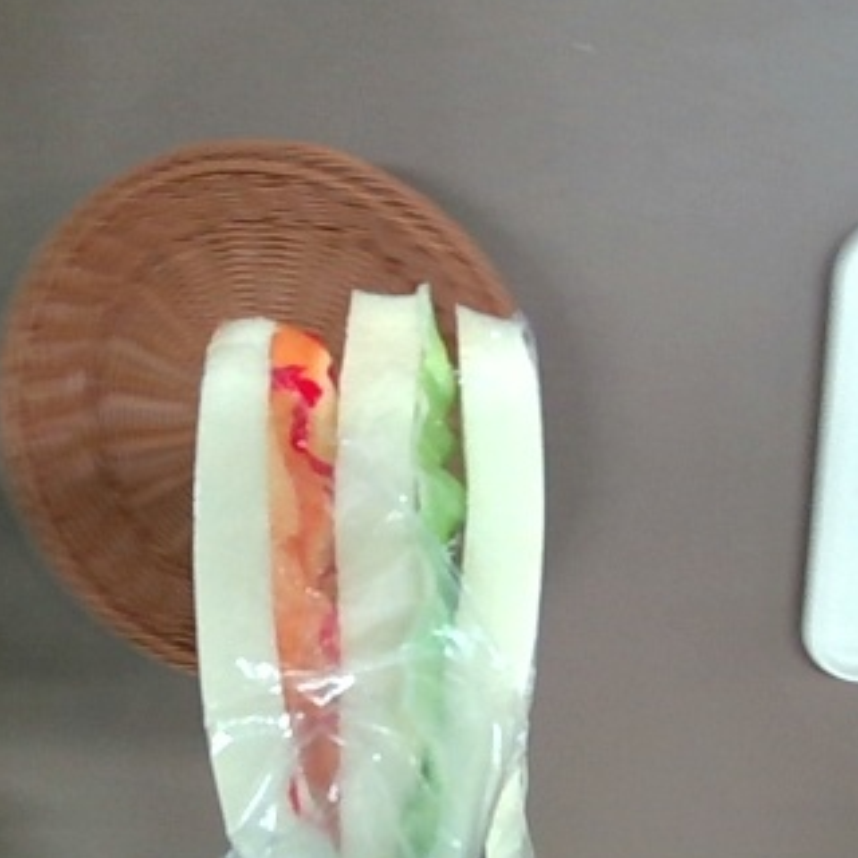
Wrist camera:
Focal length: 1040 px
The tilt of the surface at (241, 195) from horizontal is 57 degrees.
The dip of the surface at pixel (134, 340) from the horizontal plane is 4 degrees.
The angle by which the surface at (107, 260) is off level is 54 degrees.
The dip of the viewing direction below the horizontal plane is 79 degrees.
